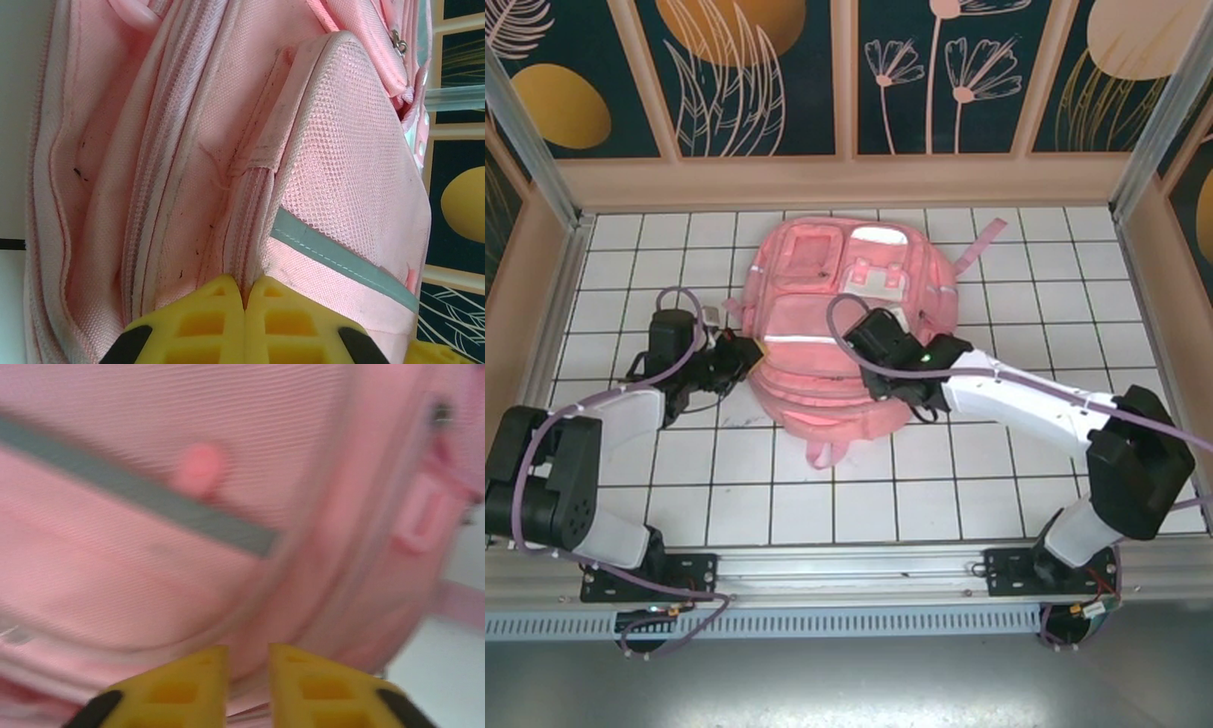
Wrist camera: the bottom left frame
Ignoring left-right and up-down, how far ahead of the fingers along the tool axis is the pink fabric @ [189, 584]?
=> 0.9 cm.
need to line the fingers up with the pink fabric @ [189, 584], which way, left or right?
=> Left.
